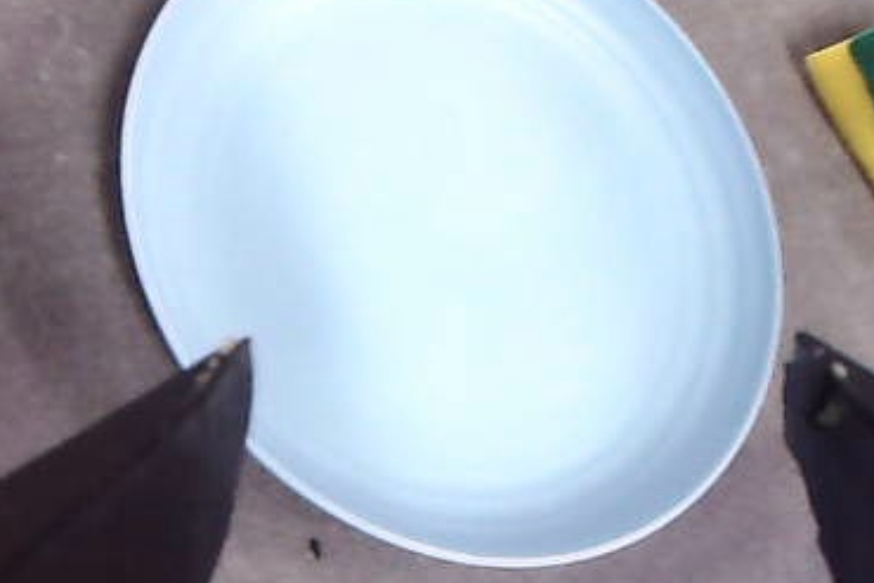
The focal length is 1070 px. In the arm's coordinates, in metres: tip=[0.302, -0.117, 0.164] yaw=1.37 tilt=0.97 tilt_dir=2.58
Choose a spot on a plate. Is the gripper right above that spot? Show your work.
Plate: at (449, 225)
Going straight down, the gripper lands at: (223, 574)
Gap right in the image ≈ 0.052 m
Gap up in the image ≈ 0.100 m
Image right, in the arm's axes = (cos(yaw), sin(yaw)) = (cos(1.37), sin(1.37)) = (0.199, 0.980)
Image up, in the arm's axes = (-sin(yaw), cos(yaw)) = (-0.980, 0.199)
Move = gap right × image right + gap up × image up = 0.052 × (0.199, 0.980) + 0.100 × (-0.980, 0.199) = (-0.088, 0.071) m
New position = tip + move = (0.302, -0.117) + (-0.088, 0.071) = (0.214, -0.046) m
Distance to move = √((-0.088)² + 0.071²) = 0.113 m
Lined up (within 0.02 m)? 0.113 ≥ 0.02, so no
